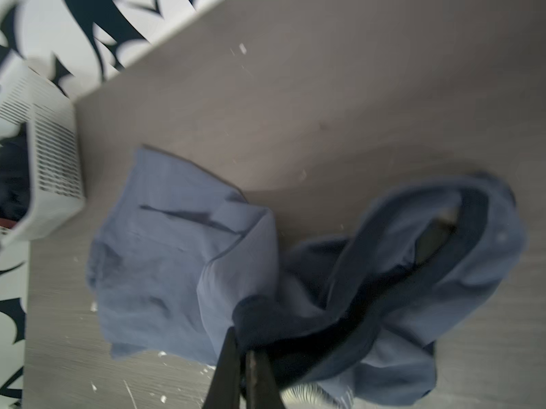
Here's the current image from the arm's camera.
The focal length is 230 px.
Q1. How far from the camera would you say the surface at 257,394 is? Answer in a sentence.
A1. The surface at 257,394 sits about 6.6 centimeters away.

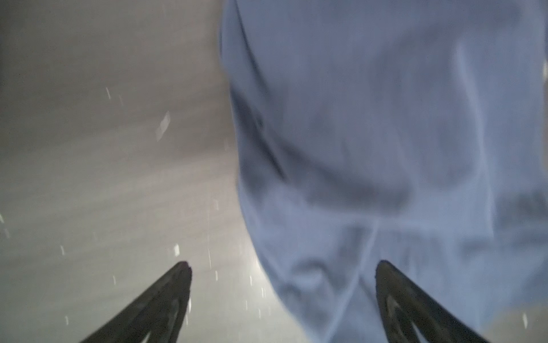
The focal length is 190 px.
Q2. How far from the camera would you say the surface at 243,215 is? Answer in a sentence.
A2. The surface at 243,215 sits about 19.0 centimeters away.

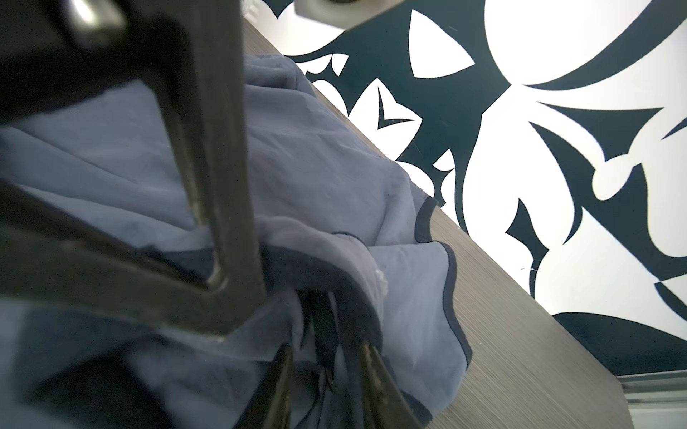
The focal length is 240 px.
Q3. How far from the camera would you say the surface at 575,384 is? Answer in a sentence.
A3. The surface at 575,384 sits about 33.1 centimeters away.

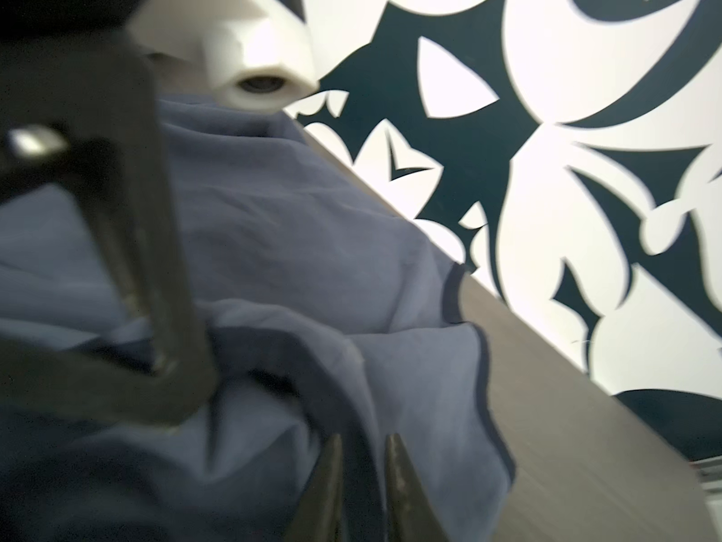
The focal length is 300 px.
Q4. How far from the camera would you say the surface at 649,210 is? Answer in a sentence.
A4. The surface at 649,210 sits about 32.5 centimeters away.

